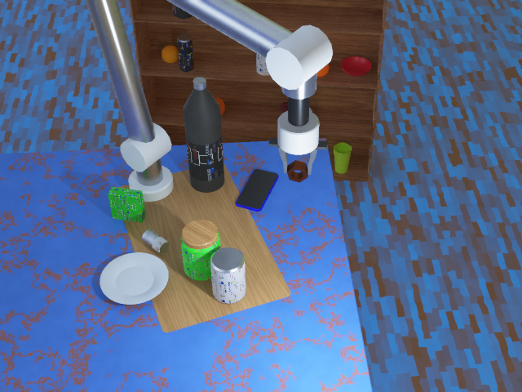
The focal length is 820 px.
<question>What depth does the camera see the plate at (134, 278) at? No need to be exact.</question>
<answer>1.9 metres.</answer>
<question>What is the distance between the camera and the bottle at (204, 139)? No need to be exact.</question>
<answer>2.0 metres.</answer>
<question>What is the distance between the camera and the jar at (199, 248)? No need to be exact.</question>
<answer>1.8 metres.</answer>
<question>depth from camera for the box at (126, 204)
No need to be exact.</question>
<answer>2.0 metres.</answer>
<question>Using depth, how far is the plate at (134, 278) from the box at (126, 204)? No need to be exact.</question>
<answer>0.2 metres.</answer>
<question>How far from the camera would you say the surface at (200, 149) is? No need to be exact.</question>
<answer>2.0 metres.</answer>
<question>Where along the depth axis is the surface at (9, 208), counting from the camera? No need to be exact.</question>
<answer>2.0 metres.</answer>
